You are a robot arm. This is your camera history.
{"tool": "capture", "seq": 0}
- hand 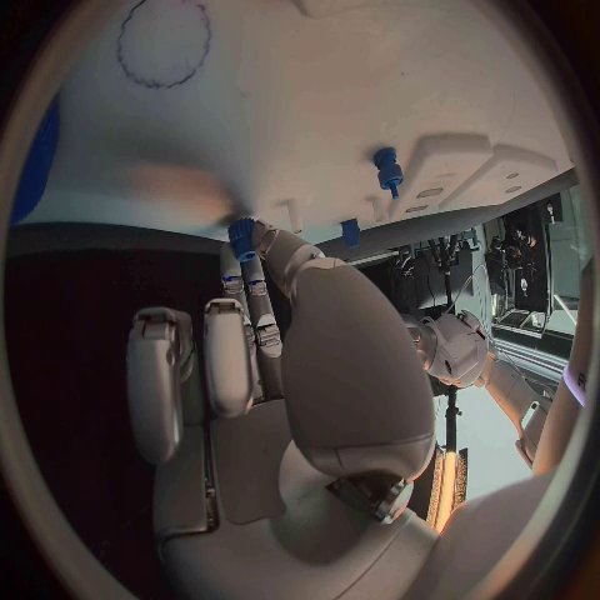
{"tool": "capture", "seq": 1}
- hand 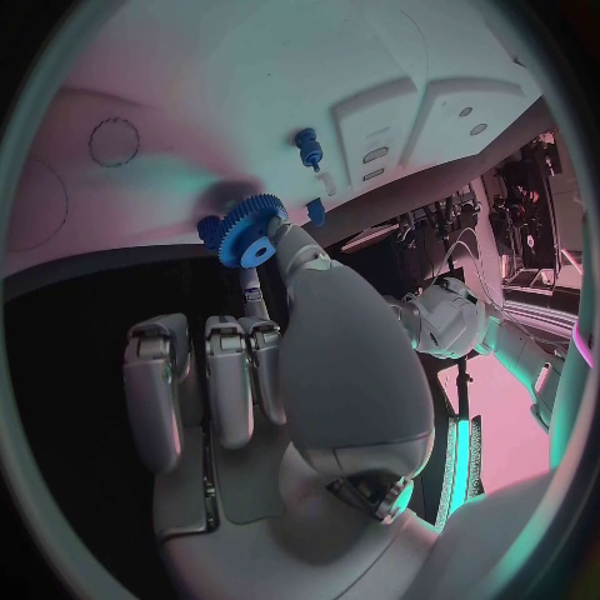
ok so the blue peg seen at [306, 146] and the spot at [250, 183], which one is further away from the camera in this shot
Of the blue peg seen at [306, 146] and the spot at [250, 183], the one farther from the camera is the spot at [250, 183].
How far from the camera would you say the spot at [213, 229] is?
The estimated depth of the spot at [213, 229] from the camera is 12.6 centimetres.
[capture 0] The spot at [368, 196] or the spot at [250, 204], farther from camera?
Looking at the spot at [368, 196] and the spot at [250, 204], the one further back is the spot at [368, 196].
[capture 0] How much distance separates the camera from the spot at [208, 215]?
Relative to the camera, the spot at [208, 215] sits at a depth of 9.6 centimetres.
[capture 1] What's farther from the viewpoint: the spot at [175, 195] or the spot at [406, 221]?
Comparing how far the spot at [175, 195] and the spot at [406, 221] are from the camera, the farther is the spot at [406, 221].
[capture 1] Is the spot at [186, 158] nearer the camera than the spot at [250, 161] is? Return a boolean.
True
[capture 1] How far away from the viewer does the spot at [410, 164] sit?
The spot at [410, 164] sits 13.7 centimetres from the camera.
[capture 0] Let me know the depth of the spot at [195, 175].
Looking through the camera, the spot at [195, 175] is about 6.0 centimetres away.
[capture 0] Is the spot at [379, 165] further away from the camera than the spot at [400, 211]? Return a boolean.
False
